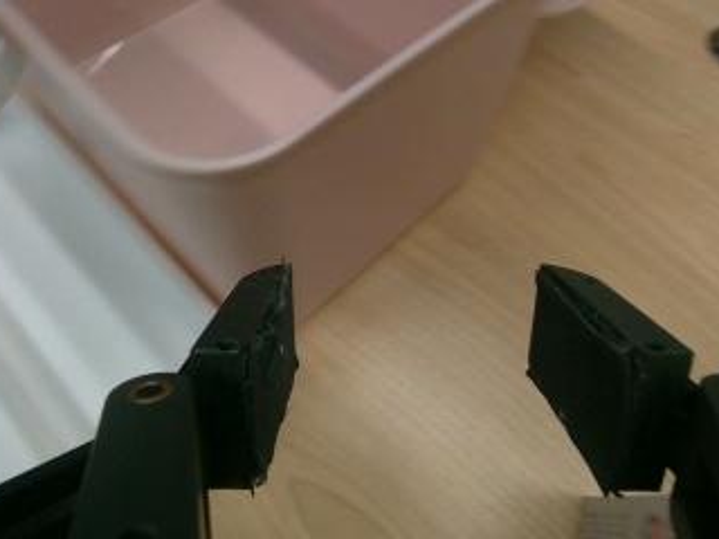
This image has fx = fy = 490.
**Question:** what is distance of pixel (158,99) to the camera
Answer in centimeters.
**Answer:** Roughly 27.6 cm.

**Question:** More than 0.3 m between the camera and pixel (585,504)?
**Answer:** No

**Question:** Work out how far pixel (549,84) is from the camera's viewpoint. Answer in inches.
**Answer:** Its depth is about 11.5 in.

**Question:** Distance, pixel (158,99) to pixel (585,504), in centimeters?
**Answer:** 29.1 cm

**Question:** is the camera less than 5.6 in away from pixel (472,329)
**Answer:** No

